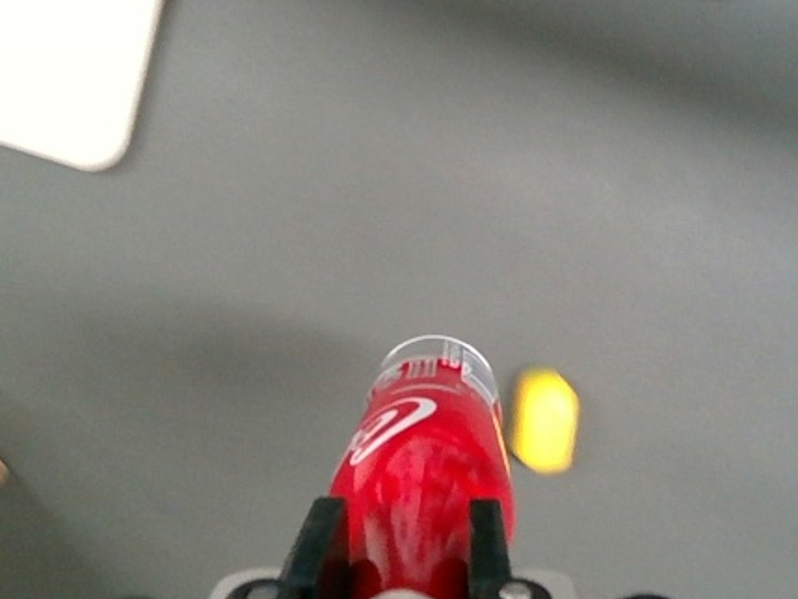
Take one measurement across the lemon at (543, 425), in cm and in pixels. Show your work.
Real size ~ 8.4 cm
Edge pixels: (536, 471), (553, 368)
Size in the image = sqrt((553 - 536)**2 + (471 - 368)**2) = 104 px
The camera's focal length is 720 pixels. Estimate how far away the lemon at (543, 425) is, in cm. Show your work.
Depth = focal length * real size / size in the image = 720 * 8.4 / 104 = 58.2 cm
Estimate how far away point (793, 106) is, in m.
0.573
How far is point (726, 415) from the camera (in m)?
0.607
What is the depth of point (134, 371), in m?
0.613
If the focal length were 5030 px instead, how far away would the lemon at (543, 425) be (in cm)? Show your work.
Depth = focal length * real size / size in the image = 5030 * 8.4 / 104 = 406.3 cm
